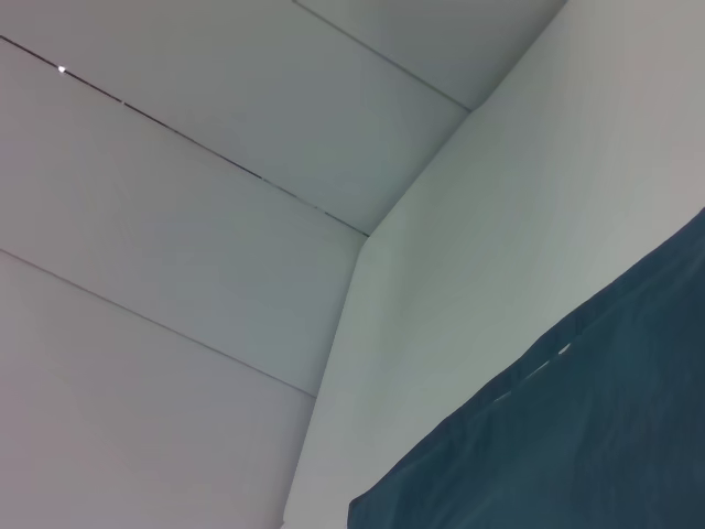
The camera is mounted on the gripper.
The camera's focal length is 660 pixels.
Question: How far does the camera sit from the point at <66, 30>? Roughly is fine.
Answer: 112 cm.

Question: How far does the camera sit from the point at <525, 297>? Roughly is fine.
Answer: 61 cm.

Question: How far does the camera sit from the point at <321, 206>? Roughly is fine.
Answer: 129 cm.

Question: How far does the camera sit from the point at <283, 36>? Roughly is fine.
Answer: 105 cm.

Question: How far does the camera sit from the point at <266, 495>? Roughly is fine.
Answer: 101 cm.

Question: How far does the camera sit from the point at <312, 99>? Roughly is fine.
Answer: 112 cm.

